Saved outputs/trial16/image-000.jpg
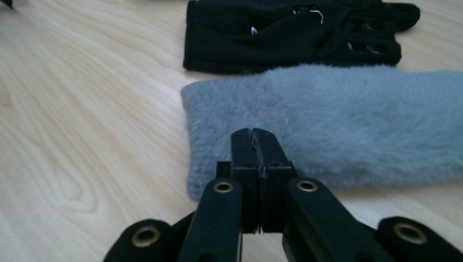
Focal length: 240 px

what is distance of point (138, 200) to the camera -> Looks like 0.148 m.
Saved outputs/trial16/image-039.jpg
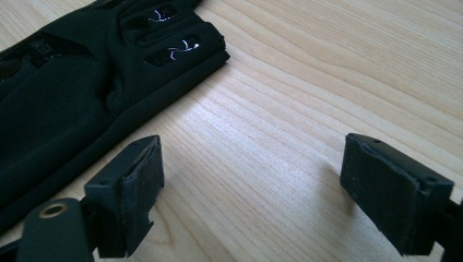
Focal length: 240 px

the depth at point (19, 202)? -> Maybe 0.095 m.
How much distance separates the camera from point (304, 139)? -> Approximately 0.115 m.
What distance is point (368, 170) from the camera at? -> It's 0.076 m away.
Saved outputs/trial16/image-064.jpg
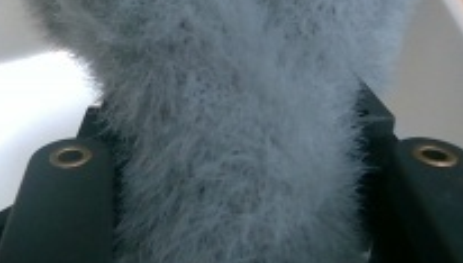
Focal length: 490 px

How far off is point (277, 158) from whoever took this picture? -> I'd say 0.076 m.
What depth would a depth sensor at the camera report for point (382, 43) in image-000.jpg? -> About 0.202 m.
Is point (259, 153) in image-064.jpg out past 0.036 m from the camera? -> Yes.
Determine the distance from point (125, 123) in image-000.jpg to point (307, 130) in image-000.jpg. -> About 0.129 m apart.
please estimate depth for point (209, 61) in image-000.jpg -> Looks like 0.193 m.
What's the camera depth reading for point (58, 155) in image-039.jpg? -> Its depth is about 0.102 m.
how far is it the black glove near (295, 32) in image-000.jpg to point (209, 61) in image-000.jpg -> I'd say 0.081 m.
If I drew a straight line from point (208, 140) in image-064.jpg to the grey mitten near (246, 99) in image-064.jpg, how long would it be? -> I'd say 0.009 m.
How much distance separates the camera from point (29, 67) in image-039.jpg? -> It's about 0.123 m away.
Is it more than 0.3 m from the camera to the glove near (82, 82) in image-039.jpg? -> No.
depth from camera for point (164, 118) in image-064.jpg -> It's about 0.076 m away.
